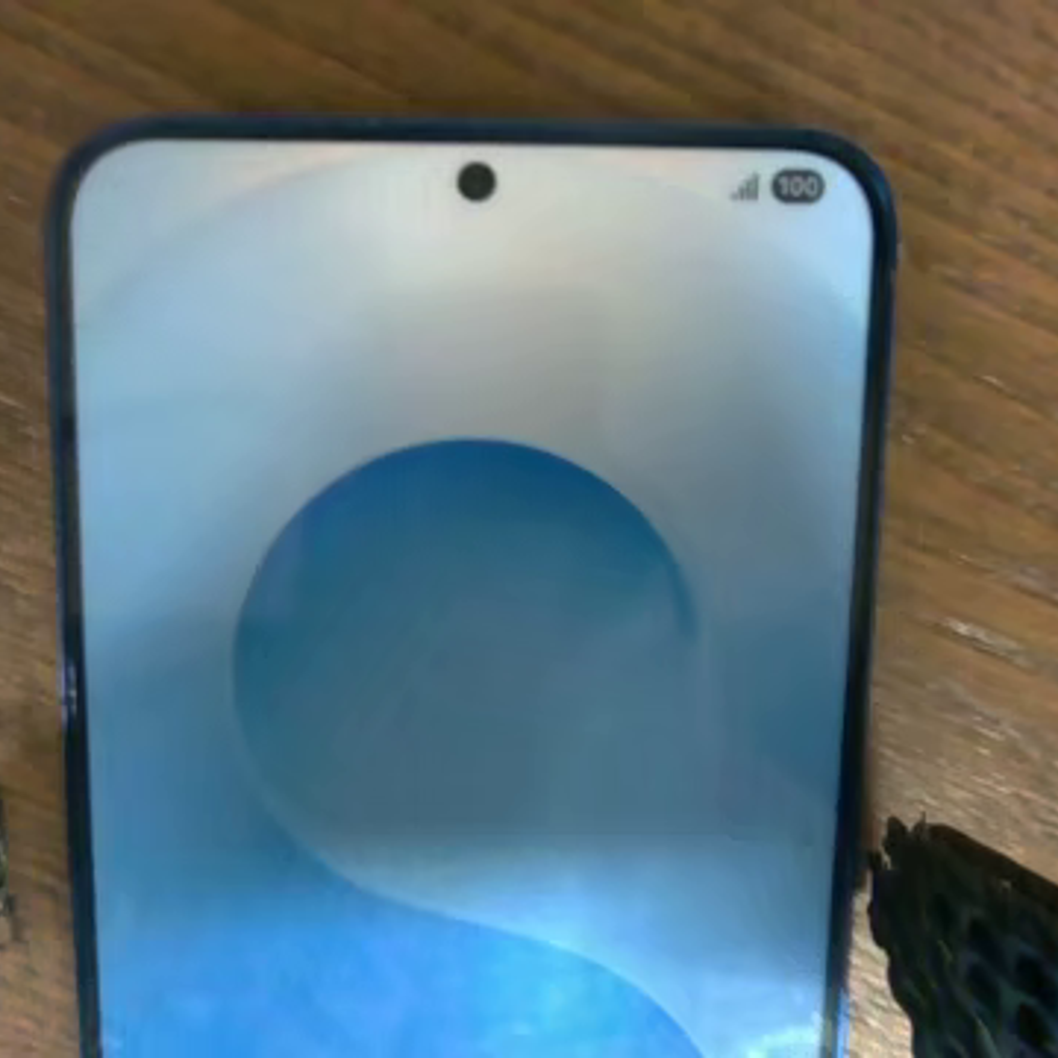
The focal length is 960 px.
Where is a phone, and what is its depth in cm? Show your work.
Location: (471, 354)
Opposite edges: (63, 587), (871, 587)
Size in pixels = 871 - 63 = 808 px
Actual size ≈ 7.5 cm
Depth = focal length × actual size / size in pixels = 960 × 7.5 / 808 = 8.9 cm
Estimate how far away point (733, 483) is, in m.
0.09
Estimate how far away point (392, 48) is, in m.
0.09
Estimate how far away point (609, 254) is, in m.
0.08
